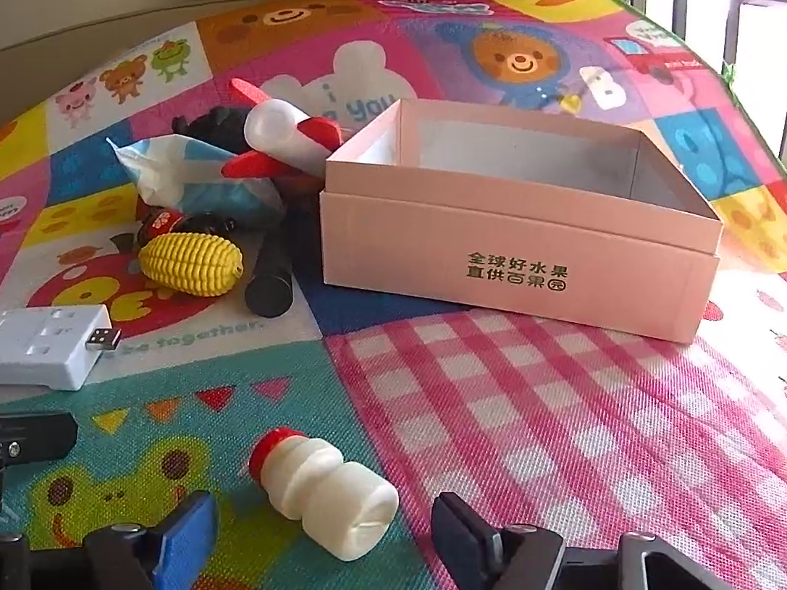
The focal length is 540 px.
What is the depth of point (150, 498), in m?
0.180
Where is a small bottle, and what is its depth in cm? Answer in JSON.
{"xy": [344, 504], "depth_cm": 14.6}
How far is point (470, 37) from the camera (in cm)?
44.2
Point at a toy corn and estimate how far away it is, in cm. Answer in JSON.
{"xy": [203, 266], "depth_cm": 26.7}
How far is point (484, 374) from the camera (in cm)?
22.1
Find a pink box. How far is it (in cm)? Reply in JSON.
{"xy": [561, 217], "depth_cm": 22.0}
